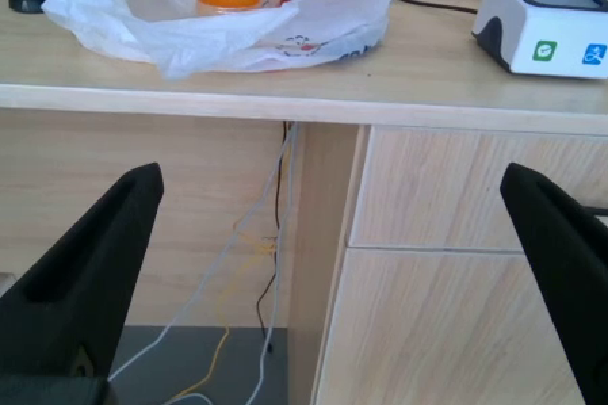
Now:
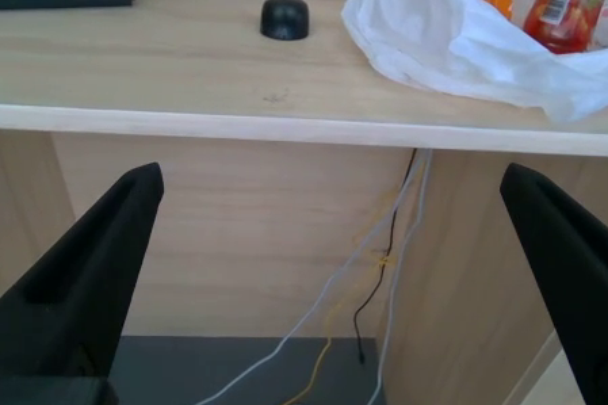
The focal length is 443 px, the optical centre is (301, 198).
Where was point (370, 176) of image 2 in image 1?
[246, 162]
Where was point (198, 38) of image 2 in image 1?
out of view
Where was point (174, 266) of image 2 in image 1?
hidden
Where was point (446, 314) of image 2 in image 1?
[299, 300]
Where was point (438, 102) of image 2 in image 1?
[107, 66]
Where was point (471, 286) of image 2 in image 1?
[305, 269]
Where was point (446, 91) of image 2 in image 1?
[122, 56]
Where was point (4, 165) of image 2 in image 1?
out of view
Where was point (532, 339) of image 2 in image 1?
[320, 318]
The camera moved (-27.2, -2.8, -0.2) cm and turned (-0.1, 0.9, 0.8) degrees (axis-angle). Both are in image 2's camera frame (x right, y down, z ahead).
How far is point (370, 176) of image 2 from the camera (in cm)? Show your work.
In image 1: (246, 162)
Lens distortion: small
Without the rotation = (246, 162) rotated by (0.1, -0.9, -0.8) degrees = (238, 162)
Parallax in x = 238 - 370 = -132 px
Pixels from centre = 238 - 301 = -63 px
Depth = (focal length * move right - pixels from centre * move ahead) / parallax = (443 * (-27.2) - (-63) * (-0.2)) / (-132) = (-12049.6 - 12.6) / (-132) = -12062.2 / (-132) = 91.4 cm
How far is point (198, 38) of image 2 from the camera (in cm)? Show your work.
In image 1: out of view, so can't triangulate
Depth by eye ≈ 43.3 cm
